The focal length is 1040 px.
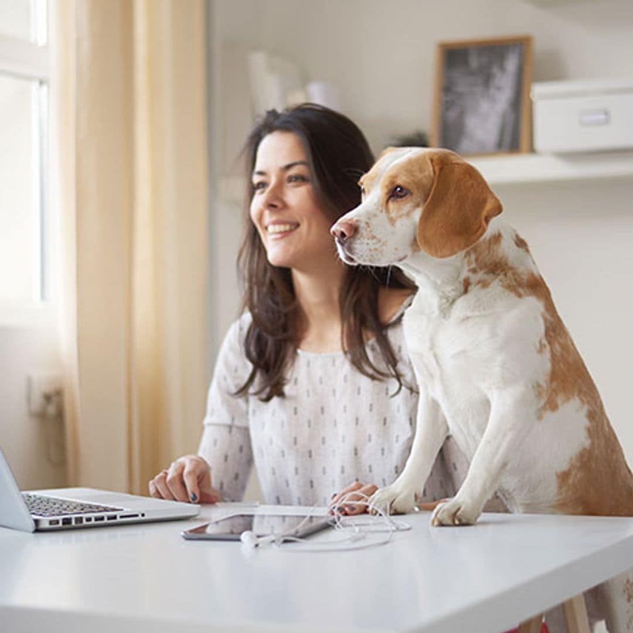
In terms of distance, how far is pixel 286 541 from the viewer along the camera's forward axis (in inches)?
38.5

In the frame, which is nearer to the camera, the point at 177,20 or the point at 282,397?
the point at 282,397

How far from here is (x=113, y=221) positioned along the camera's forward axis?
225 cm

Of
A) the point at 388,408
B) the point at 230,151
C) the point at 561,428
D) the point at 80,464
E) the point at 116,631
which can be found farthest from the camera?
the point at 230,151

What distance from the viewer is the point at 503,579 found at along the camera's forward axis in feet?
2.59

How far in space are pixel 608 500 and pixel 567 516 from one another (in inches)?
3.3

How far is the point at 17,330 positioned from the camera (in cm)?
218

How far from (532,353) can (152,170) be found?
1551mm

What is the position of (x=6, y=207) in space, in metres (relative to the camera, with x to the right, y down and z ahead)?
(-0.68, -0.24, 2.28)

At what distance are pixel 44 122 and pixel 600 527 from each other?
1.71m

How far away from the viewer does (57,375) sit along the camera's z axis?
2246mm

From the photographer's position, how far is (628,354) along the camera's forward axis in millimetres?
2480

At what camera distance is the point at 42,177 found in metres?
2.36

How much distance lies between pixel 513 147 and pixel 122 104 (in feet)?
2.99

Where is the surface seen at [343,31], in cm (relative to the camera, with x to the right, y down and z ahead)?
(7, -76, 278)

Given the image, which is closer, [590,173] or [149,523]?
[149,523]

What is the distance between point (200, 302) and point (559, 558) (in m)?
1.77

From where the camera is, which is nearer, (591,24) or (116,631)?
(116,631)

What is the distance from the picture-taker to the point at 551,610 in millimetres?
1236

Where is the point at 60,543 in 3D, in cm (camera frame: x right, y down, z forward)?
(-25, 23, 103)

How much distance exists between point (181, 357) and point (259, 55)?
0.81 metres

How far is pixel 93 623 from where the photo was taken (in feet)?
2.31

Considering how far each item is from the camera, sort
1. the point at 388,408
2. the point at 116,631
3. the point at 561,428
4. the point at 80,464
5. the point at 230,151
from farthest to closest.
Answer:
the point at 230,151
the point at 80,464
the point at 388,408
the point at 561,428
the point at 116,631
